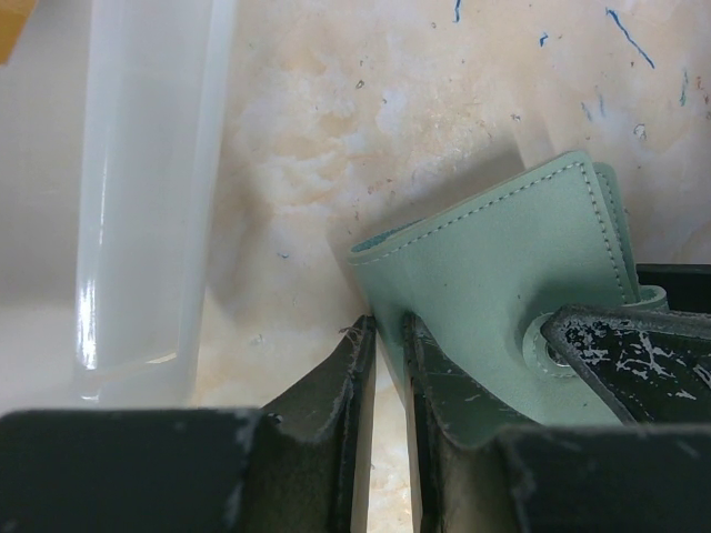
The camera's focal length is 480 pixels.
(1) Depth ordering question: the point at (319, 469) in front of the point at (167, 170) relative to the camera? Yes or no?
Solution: Yes.
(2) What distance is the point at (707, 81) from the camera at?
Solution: Roughly 5.8 in.
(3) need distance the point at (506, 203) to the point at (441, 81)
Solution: Roughly 1.6 in.
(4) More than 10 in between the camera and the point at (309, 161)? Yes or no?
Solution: No.
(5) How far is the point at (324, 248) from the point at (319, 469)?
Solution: About 4.0 in apart.
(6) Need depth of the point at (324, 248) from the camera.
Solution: 5.7 in from the camera.
